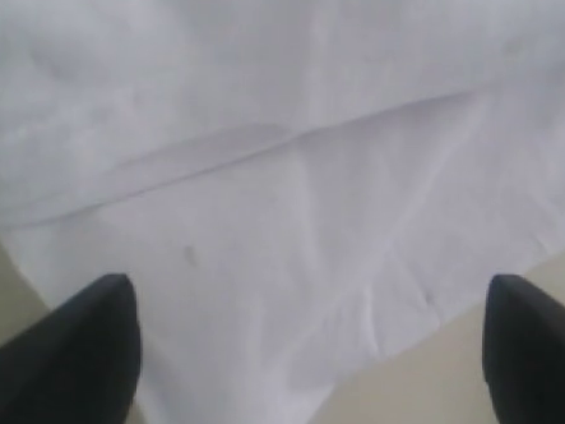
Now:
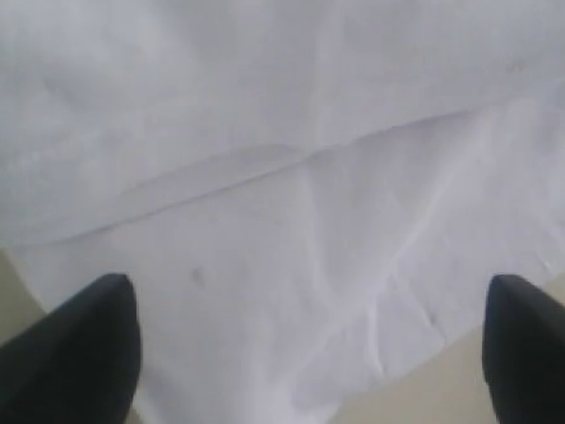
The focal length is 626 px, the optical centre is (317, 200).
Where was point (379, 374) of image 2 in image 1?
[374, 355]
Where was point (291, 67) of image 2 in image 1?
[283, 44]
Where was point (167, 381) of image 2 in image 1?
[161, 362]
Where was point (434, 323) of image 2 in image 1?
[429, 304]
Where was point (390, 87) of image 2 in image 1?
[385, 65]
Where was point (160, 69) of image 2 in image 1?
[149, 47]
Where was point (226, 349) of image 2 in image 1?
[220, 330]
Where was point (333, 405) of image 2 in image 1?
[328, 386]
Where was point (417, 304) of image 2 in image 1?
[413, 285]
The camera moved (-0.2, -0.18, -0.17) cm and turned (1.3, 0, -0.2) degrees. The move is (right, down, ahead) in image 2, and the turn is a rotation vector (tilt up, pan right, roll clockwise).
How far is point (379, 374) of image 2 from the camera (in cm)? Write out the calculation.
Same point in image 1: (374, 355)
Lens distortion: small
With the camera's turn undone = (374, 355) rotated by (-1.3, 0, 0.2) degrees = (374, 370)
Shift in x = 374 - 379 = -5 px, too small to triangulate
Depth by eye: about 22.8 cm
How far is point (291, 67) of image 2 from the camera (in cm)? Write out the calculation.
Same point in image 1: (283, 44)
Lens distortion: small
With the camera's turn undone = (283, 44) rotated by (-1.3, 0, 0.2) degrees = (284, 59)
Shift in y = 59 - 67 = -8 px, too small to triangulate
Depth by eye: about 18.1 cm
